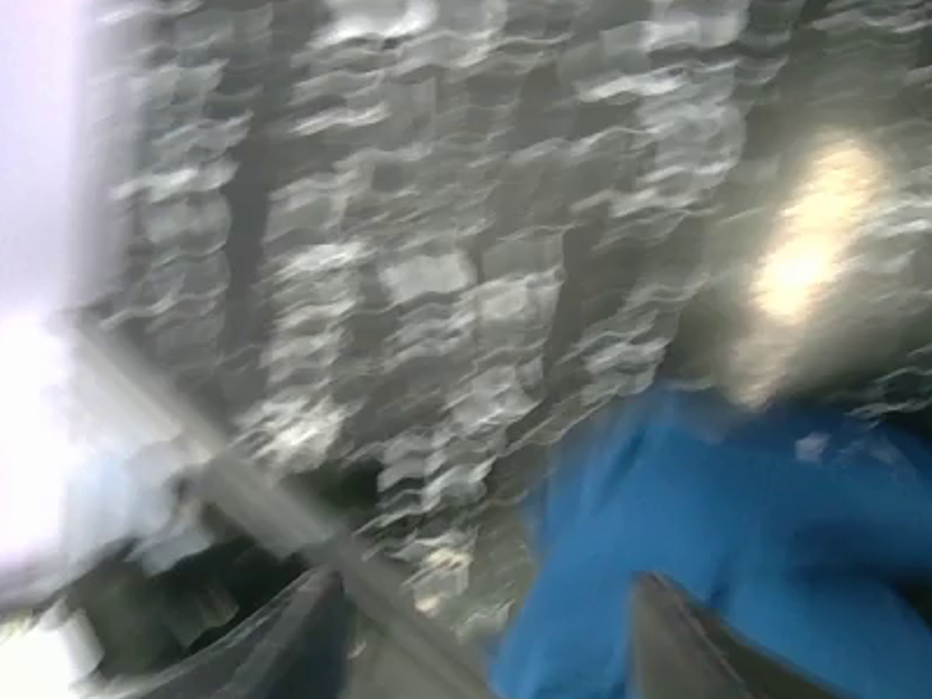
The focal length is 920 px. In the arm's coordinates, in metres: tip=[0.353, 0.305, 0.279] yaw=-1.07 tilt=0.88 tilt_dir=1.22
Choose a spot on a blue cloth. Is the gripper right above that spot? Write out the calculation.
Blue cloth: pixel (791, 518)
Where the gripper would land: (929, 378)
Gap right in the picture ~ -0.033 m
Gap up in the picture ~ -0.050 m
Picture right, in the arm's axes = (cos(yaw), sin(yaw)) = (cos(-1.07), sin(-1.07)) = (0.480, -0.877)
Picture up, in the arm's axes = (-sin(yaw), cos(yaw)) = (0.877, 0.480)
Move = gap right * picture right + gap up * picture up = -0.033 * (0.480, -0.877) + (-0.050) * (0.877, 0.480) = (-0.060, 0.005) m
Target = tip + move = (0.353, 0.305) + (-0.060, 0.005) = (0.293, 0.310) m
Length of the move = sqrt((-0.060)**2 + 0.005**2) = 0.060 m
Lined up (within 0.02 m)? 0.060 >= 0.02, so no
